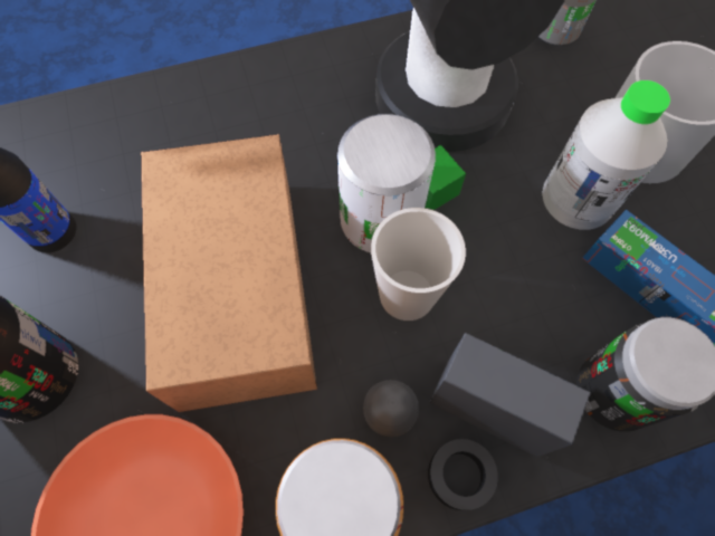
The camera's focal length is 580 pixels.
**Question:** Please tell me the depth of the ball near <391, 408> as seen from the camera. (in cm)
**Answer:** 42.6 centimeters

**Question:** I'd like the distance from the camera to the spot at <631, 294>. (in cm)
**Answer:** 50.4 centimeters

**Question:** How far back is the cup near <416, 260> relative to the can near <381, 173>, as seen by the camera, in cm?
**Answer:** 6.8 centimeters

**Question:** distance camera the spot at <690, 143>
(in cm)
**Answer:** 49.9 centimeters

